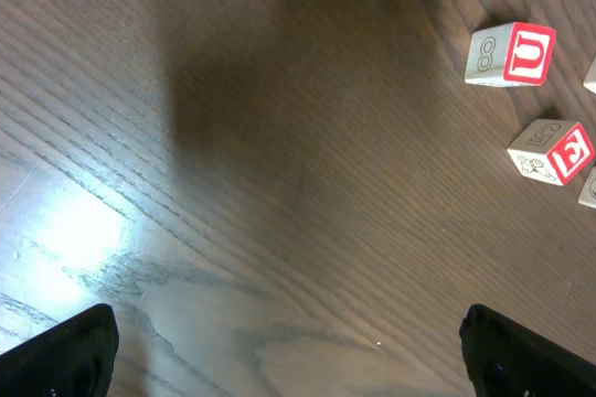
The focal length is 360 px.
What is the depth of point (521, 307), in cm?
29.3
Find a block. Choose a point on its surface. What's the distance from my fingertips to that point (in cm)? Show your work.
Where the fingertips would meet: pixel (282, 326), depth ~ 9.5 cm
Block: pixel (512, 45), depth ~ 19.4 cm
Forward = object depth - fingertip depth = 19.4 - 9.5 = 9.9 cm
Right of the fingertips ~ 12.5 cm
Down from the fingertips ~ -11.8 cm
Straight-line distance = sqrt(forward**2 + right**2 + down**2) = sqrt(9.9**2 + 12.5**2 + (-11.8)**2) = 19.8 cm
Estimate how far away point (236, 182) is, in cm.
20.5
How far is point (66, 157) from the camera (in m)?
0.18
